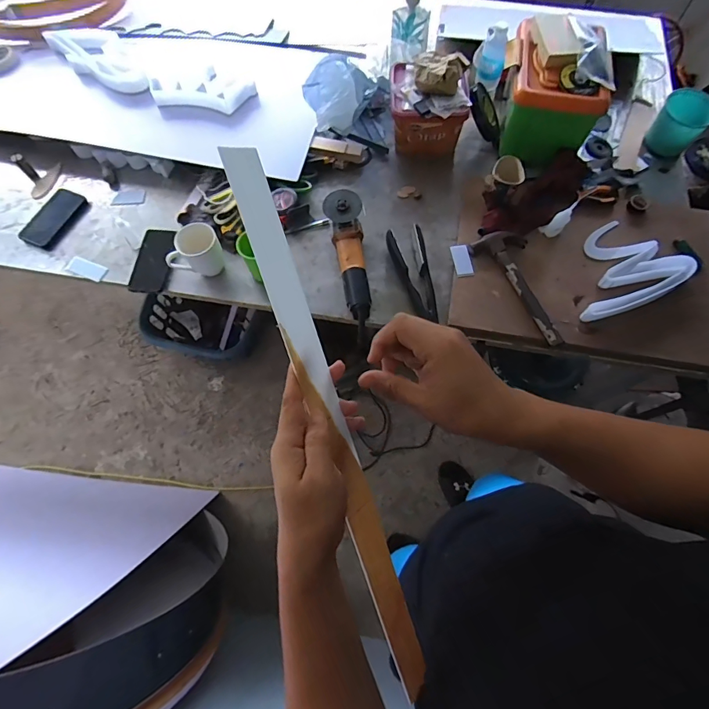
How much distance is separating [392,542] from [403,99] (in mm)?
1314

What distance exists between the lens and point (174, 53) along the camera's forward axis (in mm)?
1128

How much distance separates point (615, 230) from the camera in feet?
3.180

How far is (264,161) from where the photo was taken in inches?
40.55

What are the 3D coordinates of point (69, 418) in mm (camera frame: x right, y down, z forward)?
(-1074, 239, 1605)

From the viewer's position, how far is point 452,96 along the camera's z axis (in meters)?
0.954

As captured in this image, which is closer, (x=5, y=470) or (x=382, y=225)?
(x=382, y=225)

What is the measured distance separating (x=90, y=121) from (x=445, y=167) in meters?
0.939

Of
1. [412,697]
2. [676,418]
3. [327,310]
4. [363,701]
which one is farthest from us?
[676,418]

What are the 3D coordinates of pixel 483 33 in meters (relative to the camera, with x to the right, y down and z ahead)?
(0.344, -0.856, 1.075)

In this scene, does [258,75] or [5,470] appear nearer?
[258,75]

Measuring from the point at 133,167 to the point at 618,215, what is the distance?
120.3cm

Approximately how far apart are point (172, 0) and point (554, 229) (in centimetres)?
136.4

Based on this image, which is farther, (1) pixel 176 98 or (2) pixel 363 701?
(1) pixel 176 98

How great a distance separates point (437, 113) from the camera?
37.28 inches

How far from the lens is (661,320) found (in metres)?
0.813

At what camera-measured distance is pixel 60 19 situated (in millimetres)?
1205

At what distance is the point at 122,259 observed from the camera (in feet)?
3.212

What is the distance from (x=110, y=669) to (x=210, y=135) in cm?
116.4

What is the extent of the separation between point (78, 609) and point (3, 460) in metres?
1.003

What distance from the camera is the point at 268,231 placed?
0.360 meters

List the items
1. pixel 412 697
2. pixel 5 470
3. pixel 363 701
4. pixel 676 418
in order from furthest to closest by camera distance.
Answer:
pixel 5 470 → pixel 676 418 → pixel 412 697 → pixel 363 701

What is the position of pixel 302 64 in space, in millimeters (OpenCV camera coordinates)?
(-144, -806, 1140)
